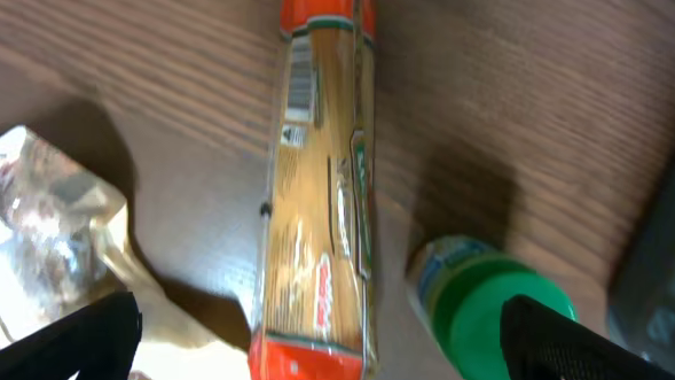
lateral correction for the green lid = Right
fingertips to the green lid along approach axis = 2.2 inches
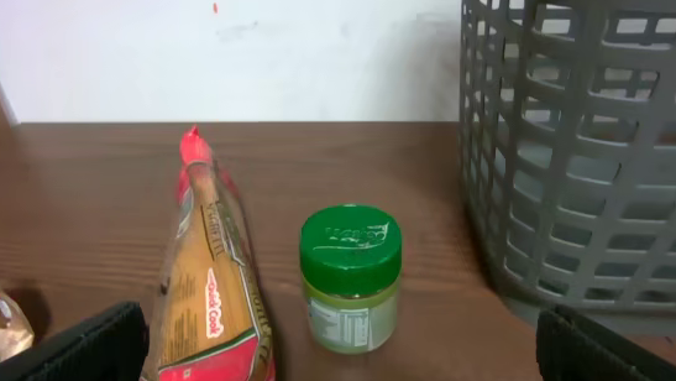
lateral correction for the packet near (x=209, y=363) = Left
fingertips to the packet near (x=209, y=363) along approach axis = 3.5 inches
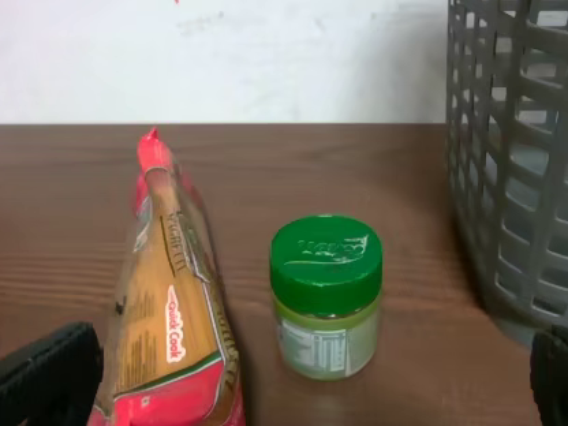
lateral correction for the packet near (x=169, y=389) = Left
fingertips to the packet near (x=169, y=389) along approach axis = 3.5 inches
